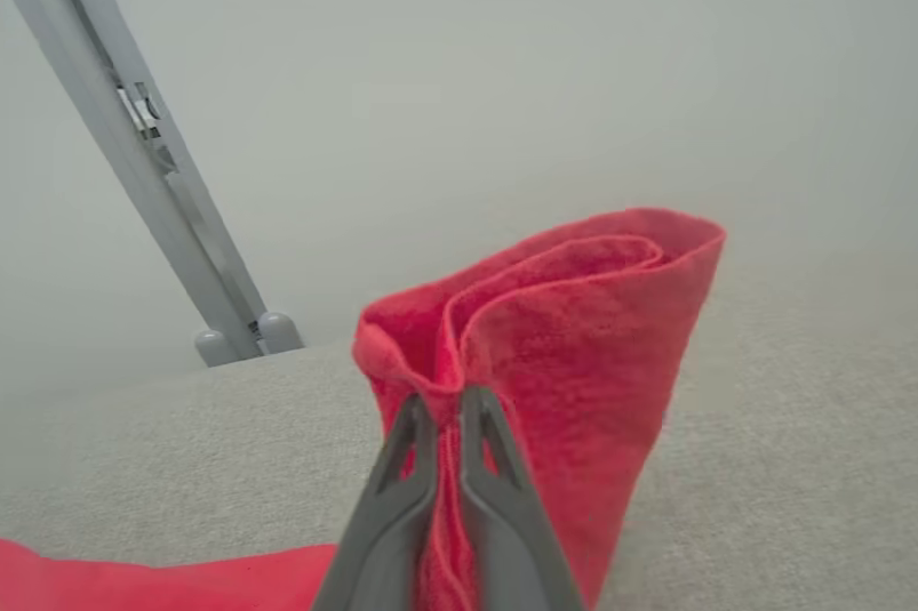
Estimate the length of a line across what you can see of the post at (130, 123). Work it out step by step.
Real size ≈ 7.7 cm
Endpoints: (95, 142), (166, 104)
Size in the image = √((166 - 95)² + (142 - 104)²) = 81 px
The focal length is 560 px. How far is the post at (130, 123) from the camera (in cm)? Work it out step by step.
Depth = focal length · real size / size in the image = 560 · 7.7 / 81 = 53.2 cm
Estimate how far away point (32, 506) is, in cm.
28.4
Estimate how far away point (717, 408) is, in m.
0.248
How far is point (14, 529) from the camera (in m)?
0.274
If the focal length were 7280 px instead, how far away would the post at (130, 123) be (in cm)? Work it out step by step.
Depth = focal length · real size / size in the image = 7280 · 7.7 / 81 = 692.0 cm
